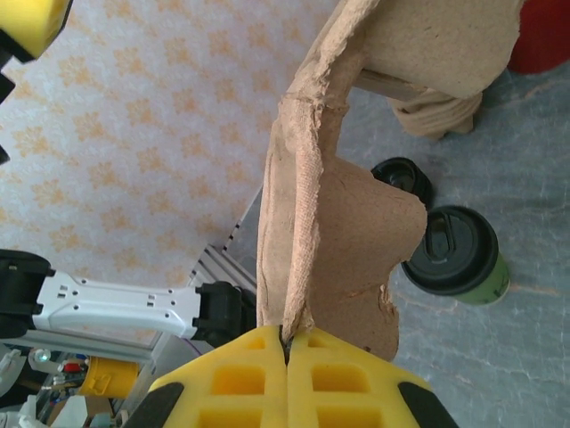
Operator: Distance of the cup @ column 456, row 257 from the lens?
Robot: 309 mm
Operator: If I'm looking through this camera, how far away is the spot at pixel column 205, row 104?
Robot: 750 mm
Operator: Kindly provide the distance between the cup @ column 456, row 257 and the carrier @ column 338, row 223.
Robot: 249 mm
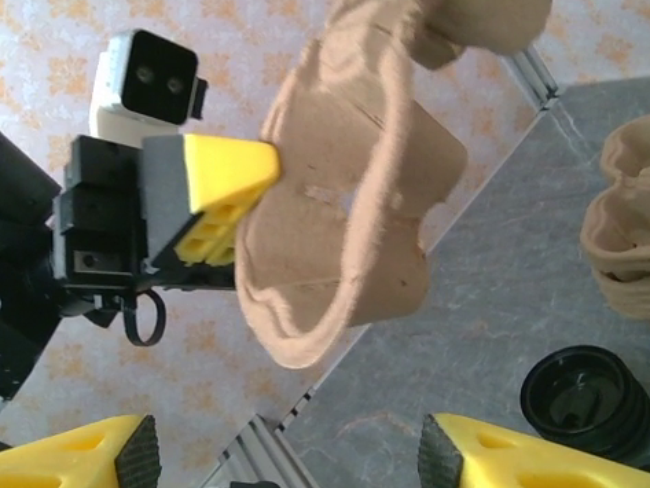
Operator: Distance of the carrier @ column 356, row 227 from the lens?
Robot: 145 mm
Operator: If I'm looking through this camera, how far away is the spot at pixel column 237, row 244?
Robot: 220 mm
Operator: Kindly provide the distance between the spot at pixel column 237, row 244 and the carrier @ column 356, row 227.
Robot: 87 mm
